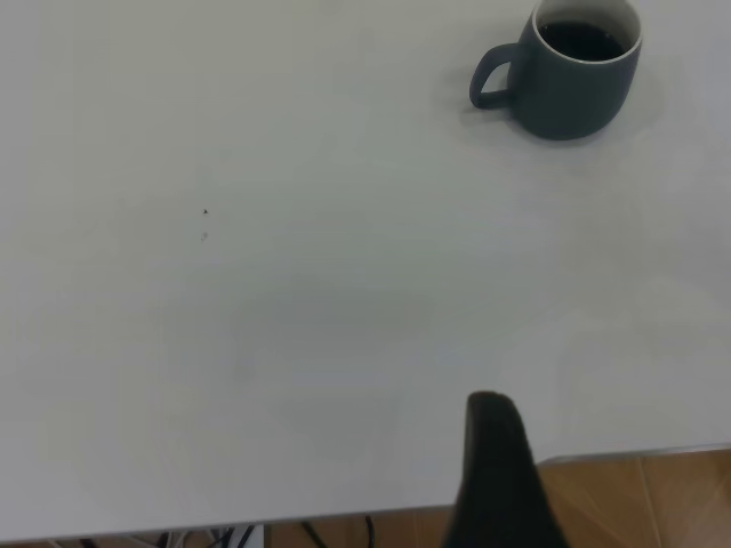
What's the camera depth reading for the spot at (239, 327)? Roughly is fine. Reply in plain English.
I'd say 0.51 m.
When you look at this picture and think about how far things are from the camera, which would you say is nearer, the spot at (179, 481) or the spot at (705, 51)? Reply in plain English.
The spot at (179, 481) is nearer.
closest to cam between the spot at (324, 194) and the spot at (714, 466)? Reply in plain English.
I'd say the spot at (324, 194).
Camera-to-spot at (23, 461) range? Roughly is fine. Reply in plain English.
Maybe 0.47 m.
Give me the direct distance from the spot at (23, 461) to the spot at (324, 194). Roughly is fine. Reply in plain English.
Roughly 0.28 m.
